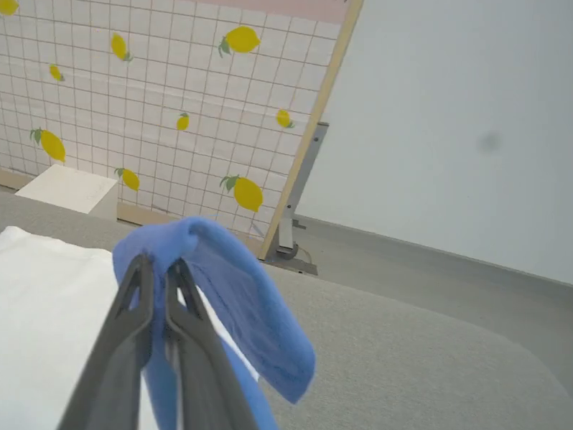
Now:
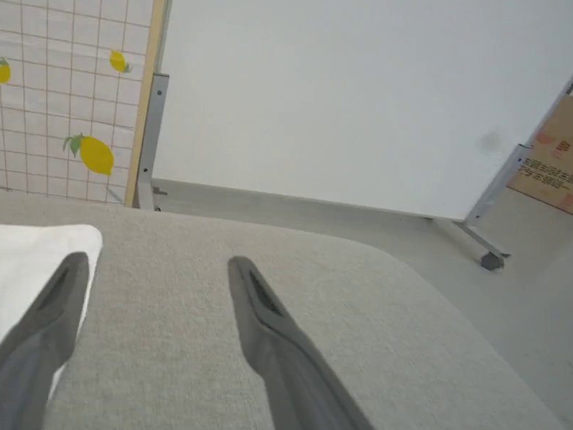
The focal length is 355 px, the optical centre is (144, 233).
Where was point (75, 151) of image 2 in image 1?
[229, 189]
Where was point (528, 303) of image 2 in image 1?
out of view
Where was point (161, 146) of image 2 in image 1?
[311, 188]
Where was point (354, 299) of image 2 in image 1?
[474, 392]
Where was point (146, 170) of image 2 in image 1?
[289, 207]
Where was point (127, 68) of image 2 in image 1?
[291, 124]
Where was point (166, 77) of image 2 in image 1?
[325, 125]
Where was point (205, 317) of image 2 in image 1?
[341, 379]
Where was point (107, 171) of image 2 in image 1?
[254, 208]
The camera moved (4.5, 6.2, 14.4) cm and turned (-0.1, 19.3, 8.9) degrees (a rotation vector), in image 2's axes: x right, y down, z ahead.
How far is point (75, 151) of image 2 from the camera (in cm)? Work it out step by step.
In image 1: (229, 189)
Lens distortion: small
Without the rotation = (229, 189) rotated by (0.1, -19.3, -8.9) degrees = (100, 186)
Disparity in y = 186 - 151 = 35 px
Pixels from centre = 186 - 233 = -47 px
Depth = (focal length * move down - pixels from centre * move ahead) / disparity = (355 * 6.2 - (-47) * 14.4) / 35 = (2201 - (-676.8)) / 35 = 2877.8 / 35 = 82.2 cm
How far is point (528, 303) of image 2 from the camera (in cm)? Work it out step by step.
In image 1: out of view, so can't triangulate
Depth by eye ≈ 95.5 cm
